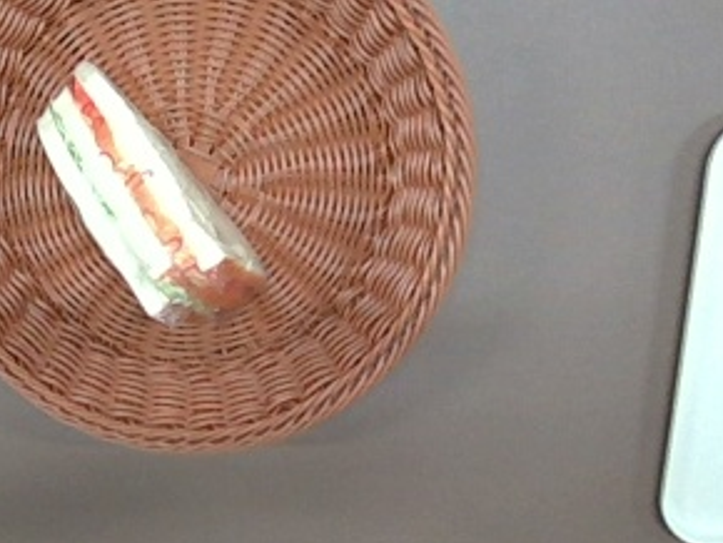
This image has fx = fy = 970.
[request] Say the depth of the spot at (514, 56).
[reply] about 570 millimetres
[request] How far back from the lens is the spot at (277, 235)?
[reply] about 553 millimetres
[request] farther from camera: the spot at (462, 210) or the spot at (676, 342)?
[reply] the spot at (676, 342)
[request] what depth is the spot at (422, 165) at
[reply] about 535 millimetres
